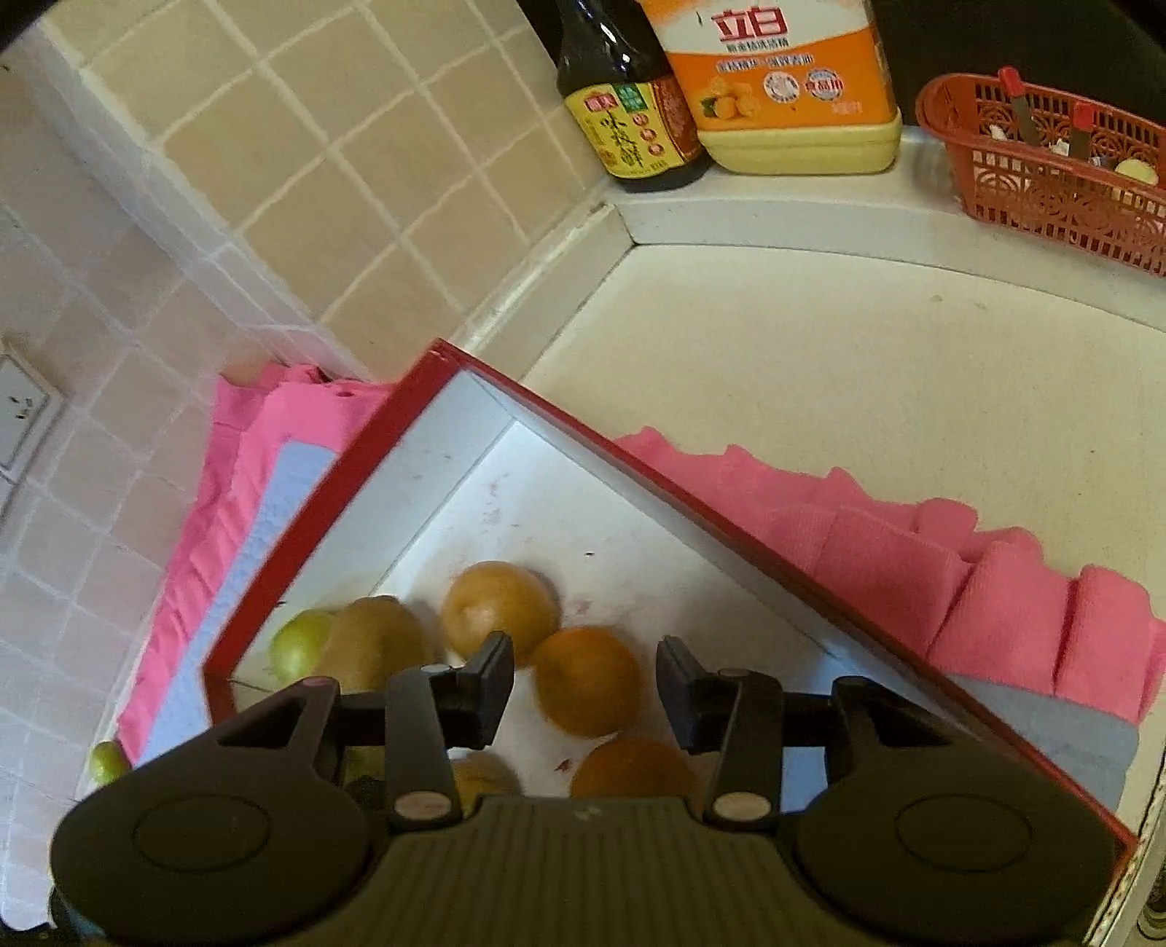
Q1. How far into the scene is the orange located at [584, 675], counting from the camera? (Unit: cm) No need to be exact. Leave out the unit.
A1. 16

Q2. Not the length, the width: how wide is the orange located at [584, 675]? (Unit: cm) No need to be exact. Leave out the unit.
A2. 3

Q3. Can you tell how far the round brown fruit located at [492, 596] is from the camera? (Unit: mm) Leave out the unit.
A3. 190

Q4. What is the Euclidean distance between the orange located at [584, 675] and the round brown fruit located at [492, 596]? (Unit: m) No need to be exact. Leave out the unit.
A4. 0.05

